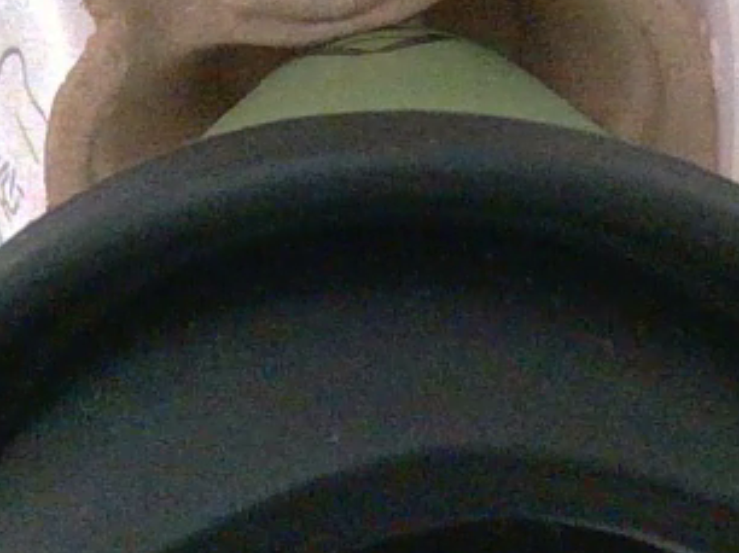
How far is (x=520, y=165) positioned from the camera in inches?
2.44

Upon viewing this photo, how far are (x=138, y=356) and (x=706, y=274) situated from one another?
40mm

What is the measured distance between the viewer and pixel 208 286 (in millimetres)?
67

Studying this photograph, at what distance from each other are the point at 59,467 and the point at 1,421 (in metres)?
0.01

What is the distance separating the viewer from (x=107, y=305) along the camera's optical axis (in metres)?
0.07

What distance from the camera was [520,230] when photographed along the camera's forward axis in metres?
0.07

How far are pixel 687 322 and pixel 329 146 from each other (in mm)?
28

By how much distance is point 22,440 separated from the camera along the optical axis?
6.9 cm

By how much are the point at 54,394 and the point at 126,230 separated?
15 millimetres

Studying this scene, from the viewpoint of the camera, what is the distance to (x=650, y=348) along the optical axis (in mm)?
63

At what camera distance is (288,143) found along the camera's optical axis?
6.4cm

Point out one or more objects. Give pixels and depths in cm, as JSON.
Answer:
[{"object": "takeout coffee", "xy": [416, 344], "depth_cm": 6.0}]

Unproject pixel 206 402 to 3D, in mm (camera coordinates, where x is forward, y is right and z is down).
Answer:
(62, -11, 8)

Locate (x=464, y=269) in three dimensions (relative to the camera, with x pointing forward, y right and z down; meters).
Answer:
(0.065, 0.007, -0.001)

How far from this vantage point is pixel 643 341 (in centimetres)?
6.3
